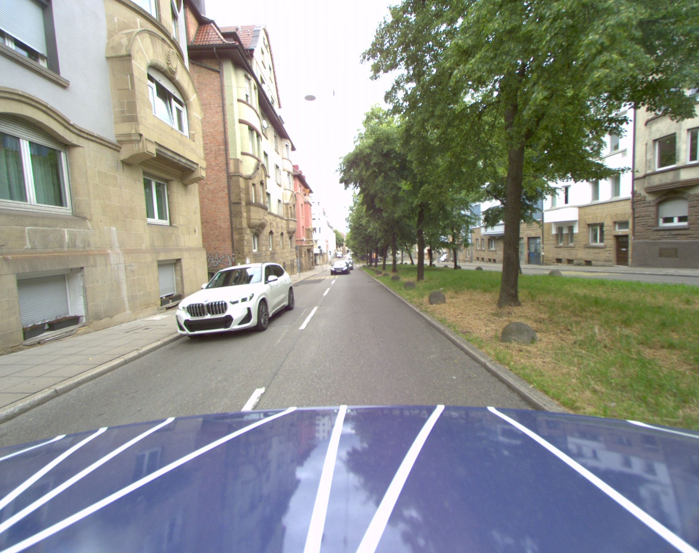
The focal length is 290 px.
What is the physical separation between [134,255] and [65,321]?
2508 mm

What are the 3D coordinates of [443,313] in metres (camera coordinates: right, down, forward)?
(2.60, 1.02, 8.14)

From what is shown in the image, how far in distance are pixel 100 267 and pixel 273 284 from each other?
4.54 metres

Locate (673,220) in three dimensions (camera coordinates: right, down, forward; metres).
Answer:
(18.79, -3.26, 16.95)

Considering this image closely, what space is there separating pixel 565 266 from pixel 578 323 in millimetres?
23934

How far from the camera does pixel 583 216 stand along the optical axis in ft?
74.7

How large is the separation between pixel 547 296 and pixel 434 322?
381 cm

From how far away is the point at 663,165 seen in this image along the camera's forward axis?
17.9 meters

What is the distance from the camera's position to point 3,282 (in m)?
5.27

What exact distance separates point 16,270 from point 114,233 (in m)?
2.70

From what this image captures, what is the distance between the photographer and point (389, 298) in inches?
477

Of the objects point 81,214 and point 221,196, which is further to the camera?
point 221,196

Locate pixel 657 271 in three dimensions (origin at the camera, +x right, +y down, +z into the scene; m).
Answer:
(18.09, -0.32, 17.31)

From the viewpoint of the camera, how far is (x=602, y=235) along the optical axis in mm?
21573

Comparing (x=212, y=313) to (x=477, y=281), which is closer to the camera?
(x=212, y=313)

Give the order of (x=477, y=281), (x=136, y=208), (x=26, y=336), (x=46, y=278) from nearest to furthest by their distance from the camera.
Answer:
(x=26, y=336) < (x=46, y=278) < (x=136, y=208) < (x=477, y=281)

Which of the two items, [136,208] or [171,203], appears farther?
[171,203]

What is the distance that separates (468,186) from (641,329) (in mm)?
4134

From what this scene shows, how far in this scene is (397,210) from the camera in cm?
1178

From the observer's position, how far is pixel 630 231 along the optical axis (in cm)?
1911

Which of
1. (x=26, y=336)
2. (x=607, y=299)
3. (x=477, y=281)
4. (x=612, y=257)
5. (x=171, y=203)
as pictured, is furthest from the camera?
(x=612, y=257)

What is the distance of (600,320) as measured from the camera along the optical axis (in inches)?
230

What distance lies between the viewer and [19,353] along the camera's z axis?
5572mm
